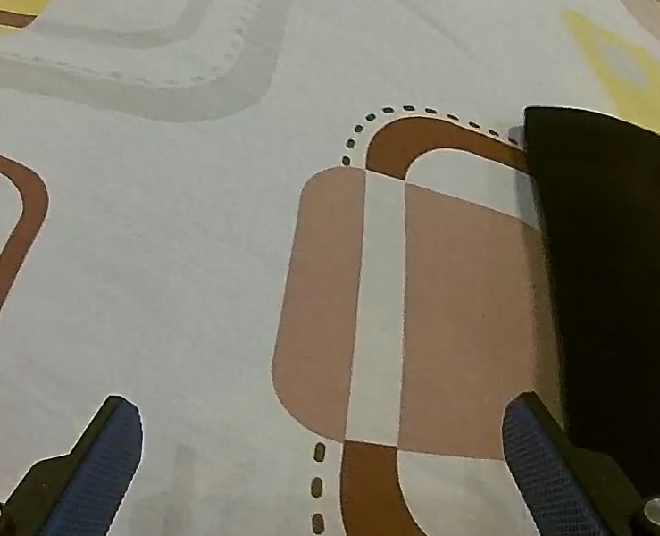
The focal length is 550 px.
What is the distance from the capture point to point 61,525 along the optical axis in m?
0.073

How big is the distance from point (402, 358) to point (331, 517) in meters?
0.064

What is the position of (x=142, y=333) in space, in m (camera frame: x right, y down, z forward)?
(-0.060, 0.021, 0.167)

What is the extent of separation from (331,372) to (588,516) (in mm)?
115

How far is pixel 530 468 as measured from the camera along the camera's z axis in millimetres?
105

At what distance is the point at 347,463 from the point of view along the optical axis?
167 millimetres

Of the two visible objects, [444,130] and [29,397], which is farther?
[444,130]

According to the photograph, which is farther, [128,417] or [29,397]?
[29,397]

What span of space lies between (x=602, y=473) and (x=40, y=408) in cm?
14.6

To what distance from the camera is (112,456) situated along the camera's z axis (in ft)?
0.319

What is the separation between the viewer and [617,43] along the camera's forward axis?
46.6 cm

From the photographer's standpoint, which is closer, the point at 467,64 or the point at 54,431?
the point at 54,431

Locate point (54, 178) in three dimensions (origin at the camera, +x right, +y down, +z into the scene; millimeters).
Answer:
(-103, -33, 185)

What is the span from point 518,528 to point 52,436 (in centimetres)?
15.8

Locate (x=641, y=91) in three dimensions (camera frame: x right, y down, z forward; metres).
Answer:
(0.284, -0.159, 0.422)

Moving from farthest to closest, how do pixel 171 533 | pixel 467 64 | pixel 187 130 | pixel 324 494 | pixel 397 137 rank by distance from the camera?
1. pixel 467 64
2. pixel 397 137
3. pixel 187 130
4. pixel 324 494
5. pixel 171 533

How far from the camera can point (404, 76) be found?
0.290m

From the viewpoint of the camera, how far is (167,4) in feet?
0.858

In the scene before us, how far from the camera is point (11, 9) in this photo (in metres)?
0.225

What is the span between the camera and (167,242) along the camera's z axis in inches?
7.38

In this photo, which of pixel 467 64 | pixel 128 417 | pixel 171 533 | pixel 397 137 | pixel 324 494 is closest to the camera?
pixel 128 417

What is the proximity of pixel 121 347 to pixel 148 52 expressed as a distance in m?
0.149

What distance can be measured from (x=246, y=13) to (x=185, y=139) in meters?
0.108
